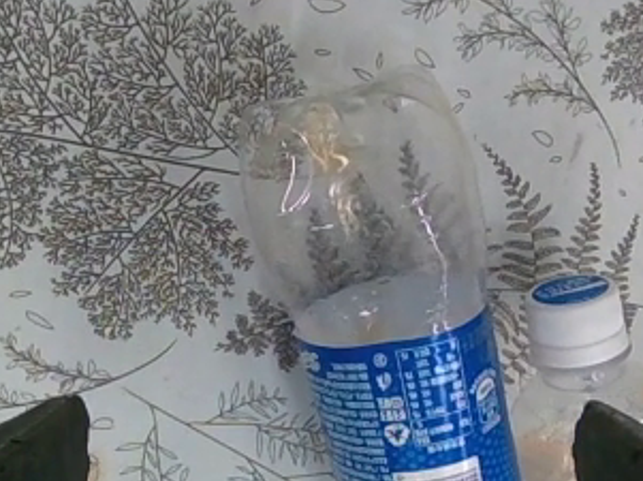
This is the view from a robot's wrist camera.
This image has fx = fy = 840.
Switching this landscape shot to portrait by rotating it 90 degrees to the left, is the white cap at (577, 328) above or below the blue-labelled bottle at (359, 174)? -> above
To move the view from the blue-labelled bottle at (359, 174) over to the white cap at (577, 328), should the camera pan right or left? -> right
